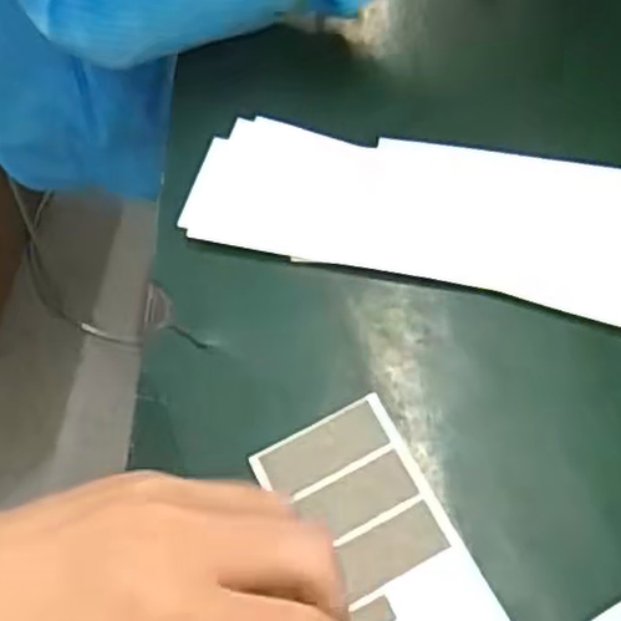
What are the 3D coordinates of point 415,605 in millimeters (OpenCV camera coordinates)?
(37, 102, 325)

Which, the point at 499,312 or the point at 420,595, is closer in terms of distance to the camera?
the point at 420,595

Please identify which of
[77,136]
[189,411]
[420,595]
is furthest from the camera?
[77,136]

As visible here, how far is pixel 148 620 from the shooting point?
9.42 inches

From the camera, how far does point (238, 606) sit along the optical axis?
0.827 feet

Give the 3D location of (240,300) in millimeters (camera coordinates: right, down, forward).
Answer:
(-32, -6, 390)

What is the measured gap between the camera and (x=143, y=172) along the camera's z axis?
79.6 centimetres

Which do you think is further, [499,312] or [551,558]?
[499,312]

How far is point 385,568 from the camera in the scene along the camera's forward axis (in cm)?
33.2

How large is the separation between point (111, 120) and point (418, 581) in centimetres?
53.6

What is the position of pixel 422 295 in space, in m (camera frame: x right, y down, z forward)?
(0.049, -0.008, 0.387)

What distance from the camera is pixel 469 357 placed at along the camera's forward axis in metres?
0.372

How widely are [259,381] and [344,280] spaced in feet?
0.200

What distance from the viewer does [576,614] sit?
318mm

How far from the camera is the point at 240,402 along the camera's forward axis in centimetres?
36.6

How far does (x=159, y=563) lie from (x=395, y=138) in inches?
10.10

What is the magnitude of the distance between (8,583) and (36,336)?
38.53 inches

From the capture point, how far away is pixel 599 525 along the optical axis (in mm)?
335

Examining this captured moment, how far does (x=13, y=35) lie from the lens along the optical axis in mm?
697

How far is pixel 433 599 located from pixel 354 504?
0.141ft

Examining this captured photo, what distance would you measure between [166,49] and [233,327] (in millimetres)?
162

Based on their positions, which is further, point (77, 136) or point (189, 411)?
point (77, 136)

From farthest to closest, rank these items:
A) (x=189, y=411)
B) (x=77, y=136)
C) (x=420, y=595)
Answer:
(x=77, y=136) → (x=189, y=411) → (x=420, y=595)
